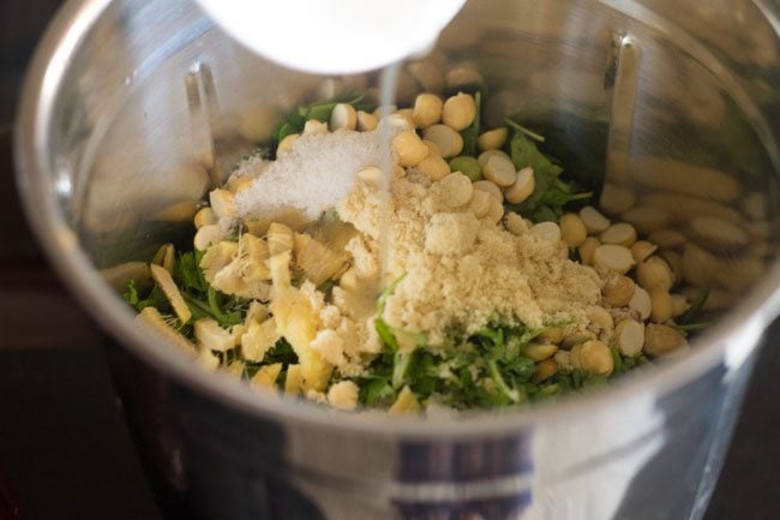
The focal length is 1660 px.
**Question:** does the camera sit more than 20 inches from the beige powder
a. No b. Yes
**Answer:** a.

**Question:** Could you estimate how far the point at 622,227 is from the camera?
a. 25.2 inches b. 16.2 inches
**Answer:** b.

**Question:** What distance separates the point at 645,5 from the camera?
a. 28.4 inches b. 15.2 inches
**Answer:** b.

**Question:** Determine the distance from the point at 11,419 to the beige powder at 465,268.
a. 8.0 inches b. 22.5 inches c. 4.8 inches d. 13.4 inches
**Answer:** c.

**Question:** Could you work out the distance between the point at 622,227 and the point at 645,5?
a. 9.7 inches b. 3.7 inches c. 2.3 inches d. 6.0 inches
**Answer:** c.

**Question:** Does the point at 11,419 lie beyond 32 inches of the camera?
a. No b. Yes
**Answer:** a.

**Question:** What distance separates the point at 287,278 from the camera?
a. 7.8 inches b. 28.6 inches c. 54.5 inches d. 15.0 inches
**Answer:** d.

